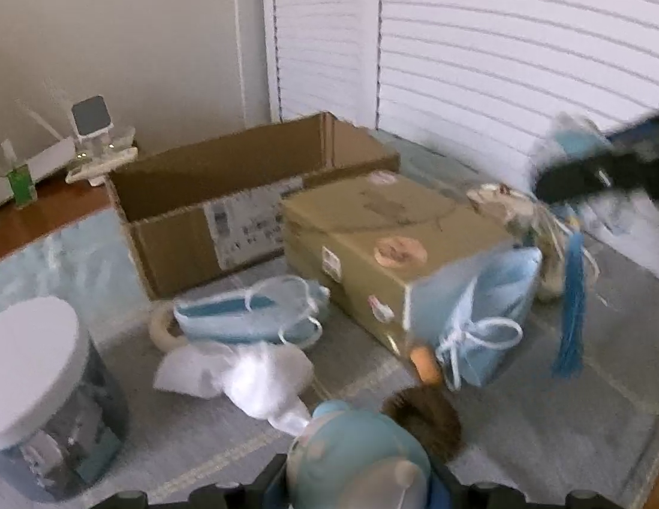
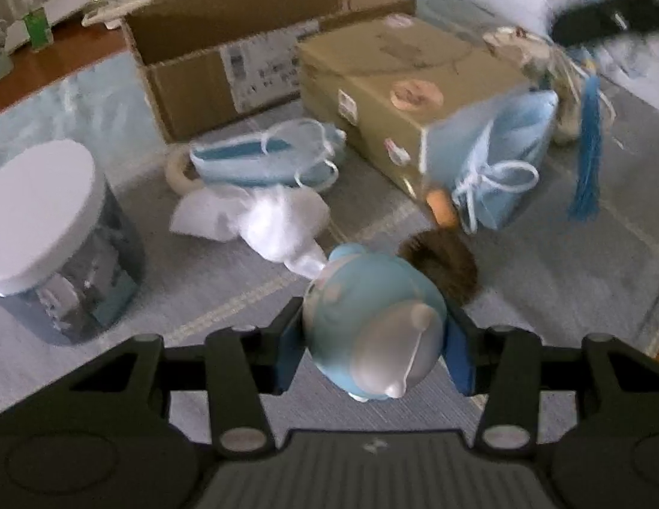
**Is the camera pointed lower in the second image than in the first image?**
Yes

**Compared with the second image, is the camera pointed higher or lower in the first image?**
Higher

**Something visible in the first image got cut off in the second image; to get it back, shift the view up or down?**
Up

